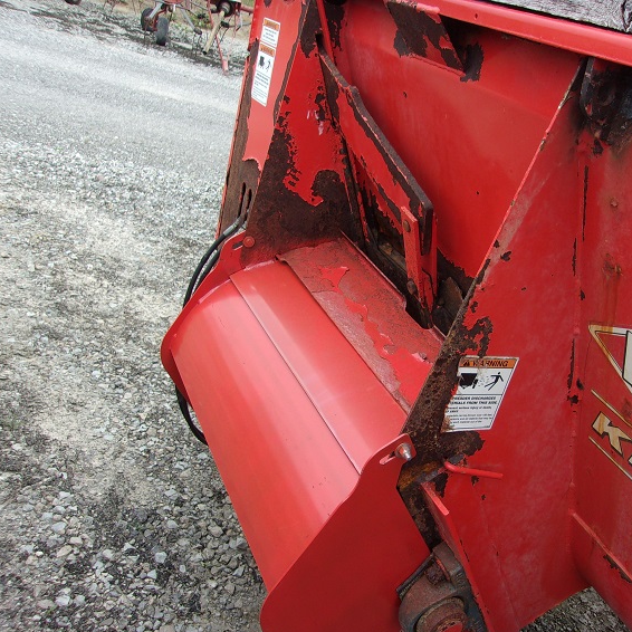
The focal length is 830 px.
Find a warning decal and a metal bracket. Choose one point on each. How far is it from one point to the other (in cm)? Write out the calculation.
Warning decal: at (265, 60), depth ≈ 176.3 cm
Metal bracket: at (388, 189), depth ≈ 146.6 cm
Gap in the image plane ≈ 42.1 cm
Depth gap = 176.3 − 146.6 = 29.7 cm
Straight-line distance = √(gap in the image plane² + depth gap²) = √(42.1² + 29.7²) = 51.5 cm
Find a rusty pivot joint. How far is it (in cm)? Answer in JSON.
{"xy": [439, 601], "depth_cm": 121.2}
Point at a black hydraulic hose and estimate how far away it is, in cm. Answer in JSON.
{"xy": [189, 294], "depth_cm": 179.0}
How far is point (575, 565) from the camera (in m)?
1.35
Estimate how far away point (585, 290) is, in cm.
112.3
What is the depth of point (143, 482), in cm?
184.4
